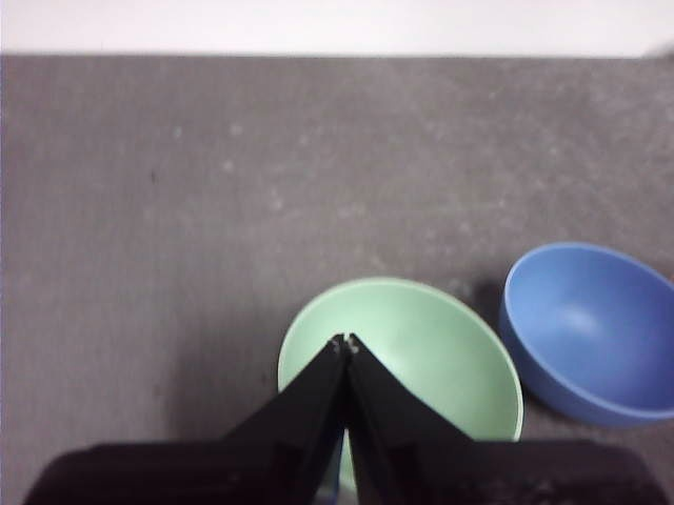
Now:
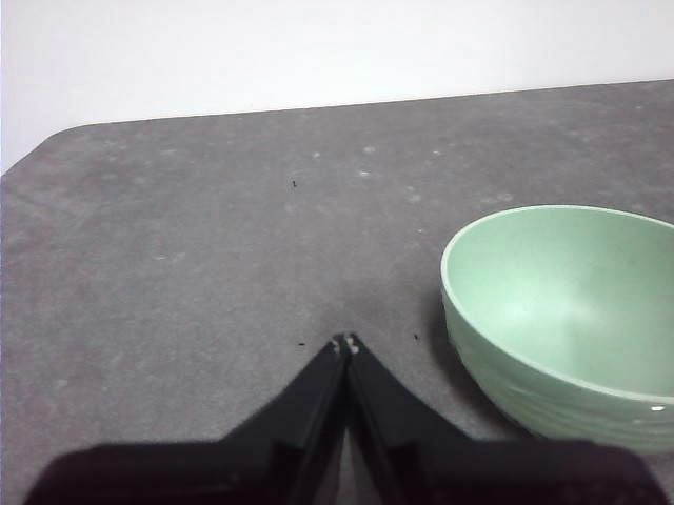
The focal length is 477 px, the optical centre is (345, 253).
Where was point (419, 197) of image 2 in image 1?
[281, 203]
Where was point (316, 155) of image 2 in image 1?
[178, 133]
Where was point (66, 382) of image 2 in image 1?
out of view
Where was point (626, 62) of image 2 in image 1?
[489, 37]
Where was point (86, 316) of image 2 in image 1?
out of view
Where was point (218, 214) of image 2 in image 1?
[67, 217]
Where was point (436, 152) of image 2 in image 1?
[303, 140]
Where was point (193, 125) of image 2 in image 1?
[32, 69]
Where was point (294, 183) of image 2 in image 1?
[152, 175]
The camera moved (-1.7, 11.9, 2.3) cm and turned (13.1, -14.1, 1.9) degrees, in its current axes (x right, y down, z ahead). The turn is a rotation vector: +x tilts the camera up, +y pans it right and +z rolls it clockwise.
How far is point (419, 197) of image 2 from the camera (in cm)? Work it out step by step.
Same point in image 1: (281, 203)
Lens distortion: small
Corrected for the turn = (281, 203) rotated by (-13.1, 14.1, -1.9) degrees = (400, 313)
Parallax in y = 313 - 197 = 116 px
Pixels from centre = 313 - 253 = 60 px
Depth = (focal length · move down - pixels from centre · move ahead) / parallax = (477 · 11.9 - 60 · 2.3) / 116 = (5676.3 - 138) / 116 = 5538.3 / 116 = 47.7 cm
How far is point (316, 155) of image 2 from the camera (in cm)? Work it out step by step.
Same point in image 1: (178, 133)
Lens distortion: small
Corrected for the turn = (178, 133) rotated by (-13.1, 14.1, -1.9) degrees = (303, 251)
Parallax in y = 251 - 155 = 96 px
Pixels from centre = 251 - 253 = -2 px
Depth = (focal length · move down - pixels from centre · move ahead) / parallax = (477 · 11.9 - (-2) · 2.3) / 96 = (5676.3 - (-4.6)) / 96 = 5680.9 / 96 = 59.2 cm
